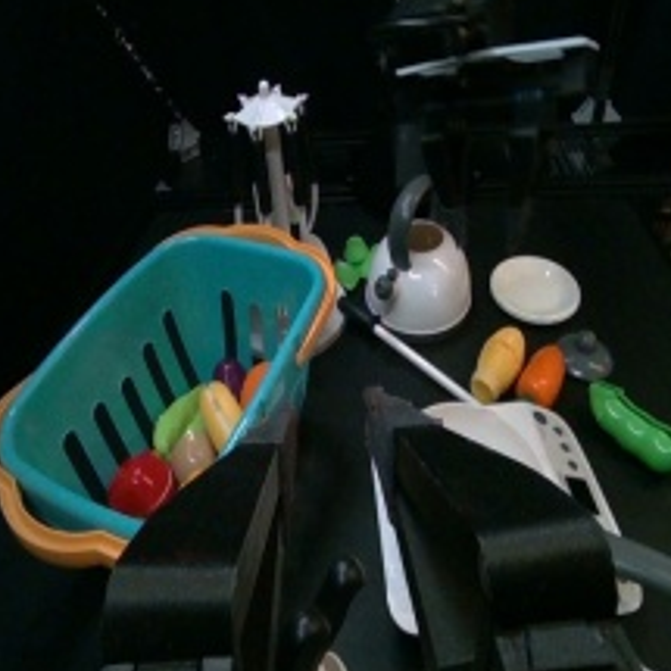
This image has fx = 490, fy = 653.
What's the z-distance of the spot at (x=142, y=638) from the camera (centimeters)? 6.8
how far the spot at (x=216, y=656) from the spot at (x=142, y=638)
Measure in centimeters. 1.1
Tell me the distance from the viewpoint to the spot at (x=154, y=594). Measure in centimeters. 6.9
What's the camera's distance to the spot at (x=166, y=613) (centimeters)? 6.8
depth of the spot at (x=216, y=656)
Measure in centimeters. 6.8
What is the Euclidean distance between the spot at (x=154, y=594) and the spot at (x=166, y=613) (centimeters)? 0.3
